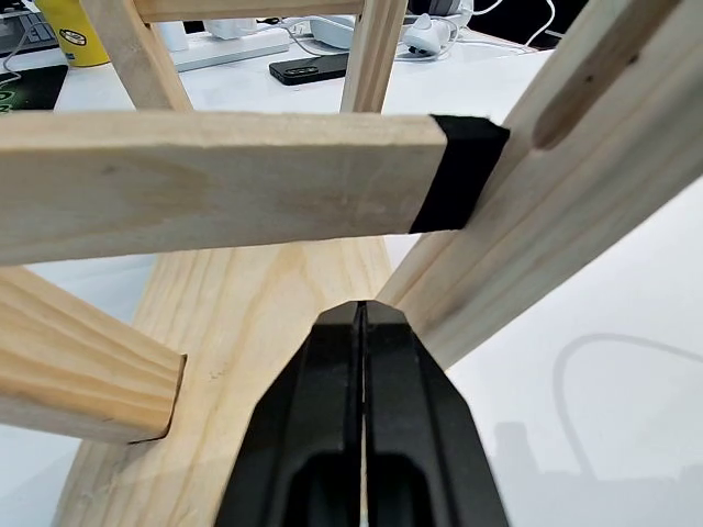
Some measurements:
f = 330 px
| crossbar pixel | (220, 180) |
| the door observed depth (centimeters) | not in this picture |
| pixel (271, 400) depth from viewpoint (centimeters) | 7 |
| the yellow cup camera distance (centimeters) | 49 |
